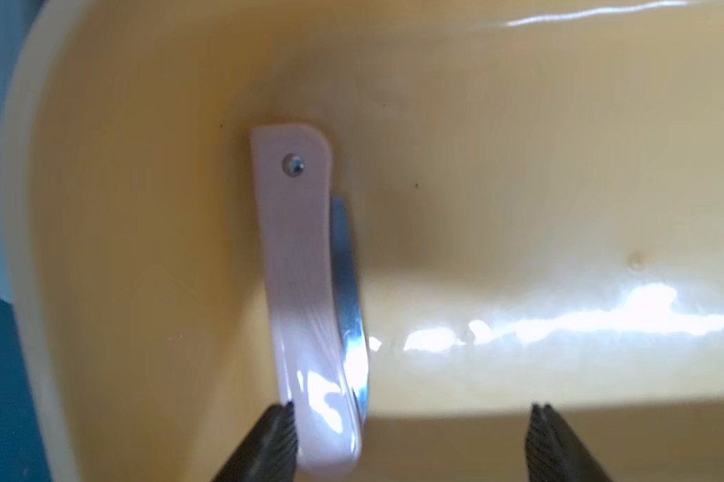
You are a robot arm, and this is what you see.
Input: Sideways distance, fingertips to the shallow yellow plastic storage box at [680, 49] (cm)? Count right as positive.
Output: +6.7
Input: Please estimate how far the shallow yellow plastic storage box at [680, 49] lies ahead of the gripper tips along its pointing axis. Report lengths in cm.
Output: 5.7
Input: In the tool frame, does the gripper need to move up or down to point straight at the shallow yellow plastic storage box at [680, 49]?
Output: up
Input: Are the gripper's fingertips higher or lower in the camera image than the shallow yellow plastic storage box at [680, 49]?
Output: lower
